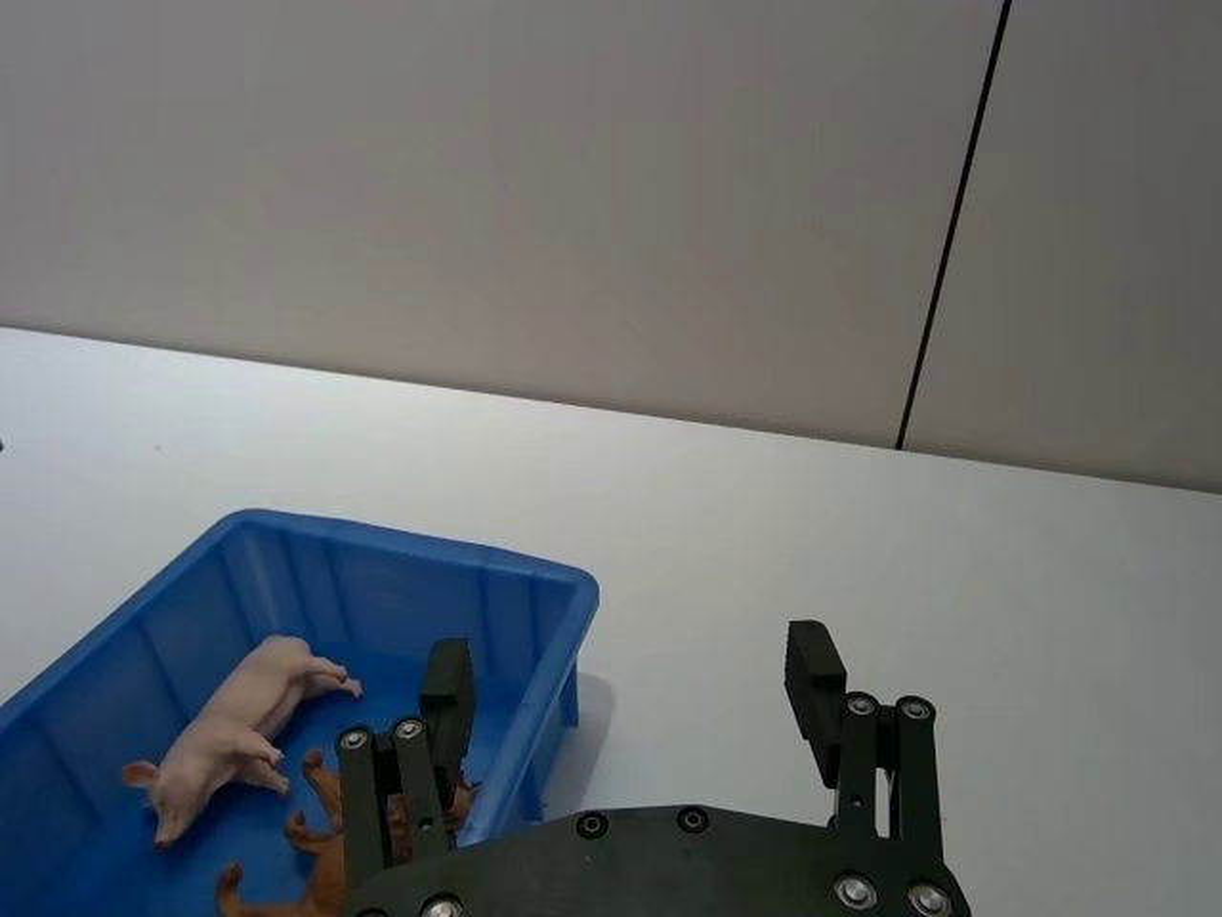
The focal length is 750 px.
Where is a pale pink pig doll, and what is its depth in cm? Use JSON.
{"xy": [222, 746], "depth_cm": 29.1}
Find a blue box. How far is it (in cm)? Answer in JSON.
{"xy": [371, 593], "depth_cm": 34.3}
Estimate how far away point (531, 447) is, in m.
0.529
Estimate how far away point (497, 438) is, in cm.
53.8
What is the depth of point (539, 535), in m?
0.451
